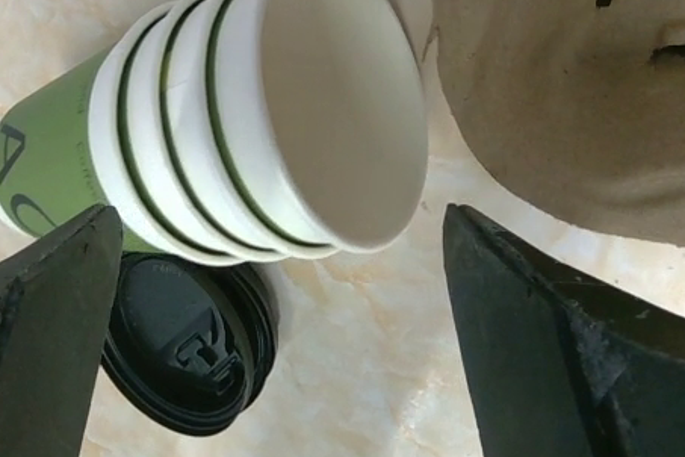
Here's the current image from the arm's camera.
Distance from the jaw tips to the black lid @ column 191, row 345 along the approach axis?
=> 3.7cm
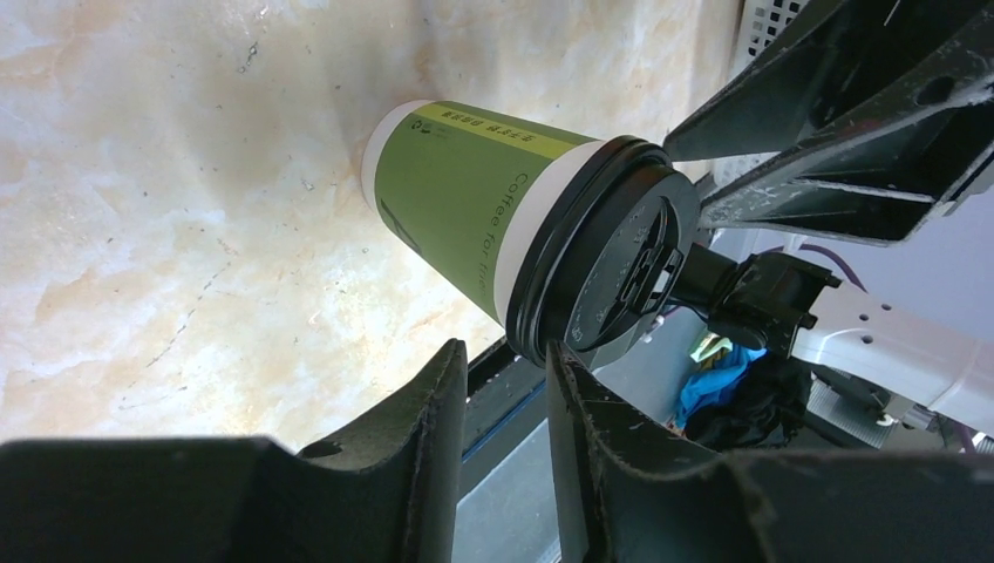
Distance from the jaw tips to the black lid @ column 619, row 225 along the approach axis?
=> 2.7cm
